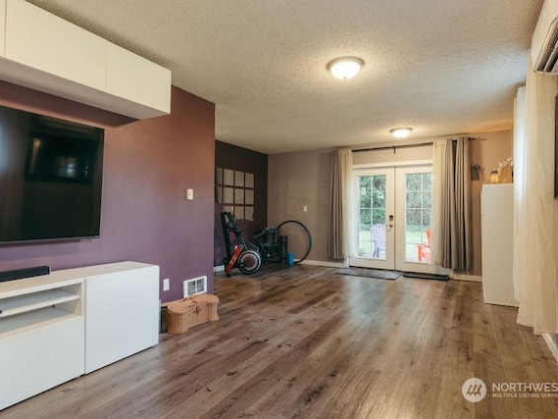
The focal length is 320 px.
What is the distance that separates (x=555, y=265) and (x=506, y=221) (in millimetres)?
1850

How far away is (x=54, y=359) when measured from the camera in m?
1.92

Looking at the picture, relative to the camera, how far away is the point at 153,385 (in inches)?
78.7

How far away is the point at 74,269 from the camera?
240 centimetres

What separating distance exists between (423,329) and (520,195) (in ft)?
5.05

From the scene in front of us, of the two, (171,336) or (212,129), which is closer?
(171,336)

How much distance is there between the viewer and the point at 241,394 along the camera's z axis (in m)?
1.91

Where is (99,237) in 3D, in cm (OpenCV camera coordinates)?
(-149, 24, 262)

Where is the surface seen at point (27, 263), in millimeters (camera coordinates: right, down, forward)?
(-1761, 378, 2195)

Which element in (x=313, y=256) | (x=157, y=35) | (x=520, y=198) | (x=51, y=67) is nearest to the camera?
(x=51, y=67)

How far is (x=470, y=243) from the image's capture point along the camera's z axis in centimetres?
533

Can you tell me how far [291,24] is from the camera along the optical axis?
2.27 metres

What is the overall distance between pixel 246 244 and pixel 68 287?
3727mm

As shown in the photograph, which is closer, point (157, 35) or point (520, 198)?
point (157, 35)

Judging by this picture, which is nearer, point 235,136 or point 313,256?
point 235,136

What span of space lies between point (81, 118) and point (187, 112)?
3.83 feet

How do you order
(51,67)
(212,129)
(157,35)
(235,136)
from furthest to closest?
(235,136) → (212,129) → (157,35) → (51,67)

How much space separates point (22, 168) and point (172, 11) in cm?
144

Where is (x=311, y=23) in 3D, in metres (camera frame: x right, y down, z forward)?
(0.22, -1.31, 2.27)

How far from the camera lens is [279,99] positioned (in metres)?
3.78

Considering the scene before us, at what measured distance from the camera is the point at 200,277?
3.60 m

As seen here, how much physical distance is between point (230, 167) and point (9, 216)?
437cm

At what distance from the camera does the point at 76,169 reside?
239 centimetres
